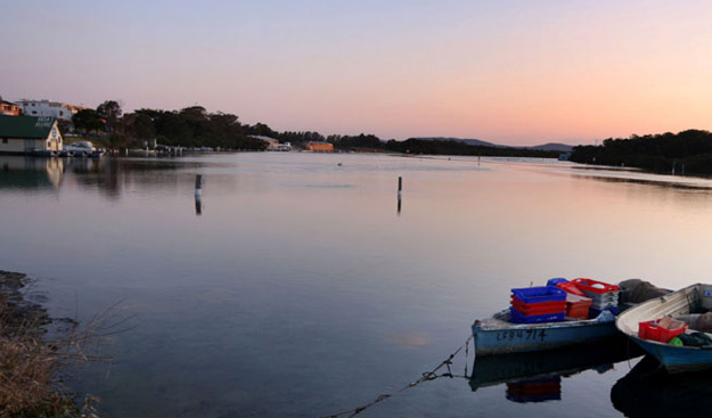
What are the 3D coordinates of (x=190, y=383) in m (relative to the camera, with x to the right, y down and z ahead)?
(-2.92, 3.08, 9.33)

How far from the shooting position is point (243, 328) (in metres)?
12.2

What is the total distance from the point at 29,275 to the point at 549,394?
49.2 feet

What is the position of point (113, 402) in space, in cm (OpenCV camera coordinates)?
(-390, 311, 852)

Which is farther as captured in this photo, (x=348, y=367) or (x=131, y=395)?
(x=348, y=367)

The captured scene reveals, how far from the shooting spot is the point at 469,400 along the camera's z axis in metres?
9.58

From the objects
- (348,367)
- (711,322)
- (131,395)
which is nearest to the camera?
(131,395)

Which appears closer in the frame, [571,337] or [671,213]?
[571,337]

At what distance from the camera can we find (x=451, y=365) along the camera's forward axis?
10.8 metres

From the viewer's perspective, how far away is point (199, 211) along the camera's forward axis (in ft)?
102

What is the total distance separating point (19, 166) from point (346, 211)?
149 feet

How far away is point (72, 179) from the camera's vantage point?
158ft

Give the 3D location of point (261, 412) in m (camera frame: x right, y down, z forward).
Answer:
(-1.52, 3.28, 8.49)

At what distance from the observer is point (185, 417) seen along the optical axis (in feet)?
26.9

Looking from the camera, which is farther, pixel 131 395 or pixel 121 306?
pixel 121 306

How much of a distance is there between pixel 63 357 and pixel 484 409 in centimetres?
680

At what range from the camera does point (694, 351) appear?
1052 cm

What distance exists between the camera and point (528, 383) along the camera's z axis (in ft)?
34.4

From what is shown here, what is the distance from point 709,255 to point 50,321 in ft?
85.4

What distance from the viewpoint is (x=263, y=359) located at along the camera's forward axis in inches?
414

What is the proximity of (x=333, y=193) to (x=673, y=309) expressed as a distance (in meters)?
34.3

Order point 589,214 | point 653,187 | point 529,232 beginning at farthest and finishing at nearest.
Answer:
point 653,187 > point 589,214 > point 529,232

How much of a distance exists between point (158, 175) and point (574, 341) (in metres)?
51.8
